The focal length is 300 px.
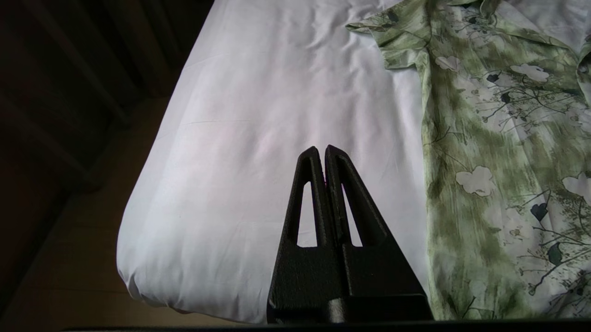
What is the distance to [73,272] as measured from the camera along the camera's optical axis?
0.991m

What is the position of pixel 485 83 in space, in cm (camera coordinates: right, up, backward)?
(28.2, 12.6, -43.8)

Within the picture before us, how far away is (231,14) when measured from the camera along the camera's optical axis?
591 mm

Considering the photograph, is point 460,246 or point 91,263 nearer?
point 460,246

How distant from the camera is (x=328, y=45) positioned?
52.2cm

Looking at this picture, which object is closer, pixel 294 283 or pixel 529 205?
pixel 294 283

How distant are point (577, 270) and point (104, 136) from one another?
1451 millimetres

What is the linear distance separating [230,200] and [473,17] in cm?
56.0

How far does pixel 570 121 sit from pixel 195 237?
48.8cm

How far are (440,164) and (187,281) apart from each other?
0.313 m

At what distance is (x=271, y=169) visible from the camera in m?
0.360

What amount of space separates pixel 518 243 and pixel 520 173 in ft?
0.297

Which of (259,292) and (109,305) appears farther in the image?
(109,305)

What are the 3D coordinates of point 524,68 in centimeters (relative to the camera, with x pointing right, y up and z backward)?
(36.0, 15.8, -46.3)

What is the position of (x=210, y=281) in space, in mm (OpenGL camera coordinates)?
(-83, -113, -299)

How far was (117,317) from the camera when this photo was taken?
0.901m

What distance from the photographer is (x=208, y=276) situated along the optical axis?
0.300m

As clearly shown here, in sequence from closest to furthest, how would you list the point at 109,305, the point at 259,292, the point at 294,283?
the point at 294,283 → the point at 259,292 → the point at 109,305

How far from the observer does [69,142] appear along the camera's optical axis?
3.539ft

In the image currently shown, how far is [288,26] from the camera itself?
0.558 m

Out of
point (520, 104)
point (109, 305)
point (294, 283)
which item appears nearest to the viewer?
point (294, 283)

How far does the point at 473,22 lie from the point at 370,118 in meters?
0.332

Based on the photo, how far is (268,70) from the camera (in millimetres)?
474
